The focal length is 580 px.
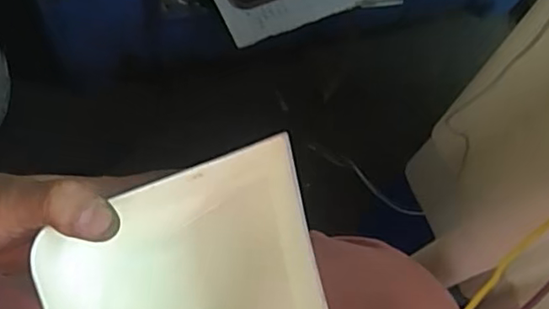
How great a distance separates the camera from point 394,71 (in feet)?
2.841

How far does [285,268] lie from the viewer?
29.3cm

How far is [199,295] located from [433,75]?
0.651 meters

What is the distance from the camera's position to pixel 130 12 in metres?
0.730

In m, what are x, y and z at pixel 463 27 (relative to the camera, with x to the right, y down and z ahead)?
(0.269, -0.184, 0.886)

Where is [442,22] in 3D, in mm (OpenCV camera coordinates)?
(241, -193, 890)

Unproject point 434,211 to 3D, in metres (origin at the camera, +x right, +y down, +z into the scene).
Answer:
(0.127, 0.046, 0.488)

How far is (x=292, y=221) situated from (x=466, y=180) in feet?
0.672

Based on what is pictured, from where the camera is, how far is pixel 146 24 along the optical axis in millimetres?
747

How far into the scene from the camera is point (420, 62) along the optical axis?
0.867 m

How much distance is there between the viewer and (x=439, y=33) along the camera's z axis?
2.886 ft

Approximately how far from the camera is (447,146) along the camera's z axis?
1.601 feet

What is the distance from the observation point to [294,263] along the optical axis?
0.292 m

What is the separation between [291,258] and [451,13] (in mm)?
702

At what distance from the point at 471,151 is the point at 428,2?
43.8 cm

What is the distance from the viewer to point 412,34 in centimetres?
87.3
